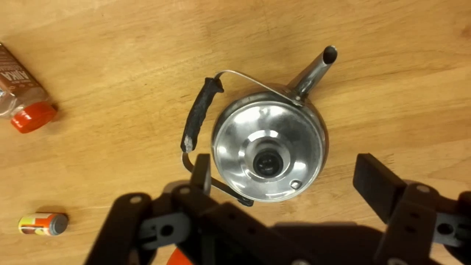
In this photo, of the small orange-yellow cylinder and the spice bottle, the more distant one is the small orange-yellow cylinder.
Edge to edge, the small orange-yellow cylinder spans 3.1 centimeters.
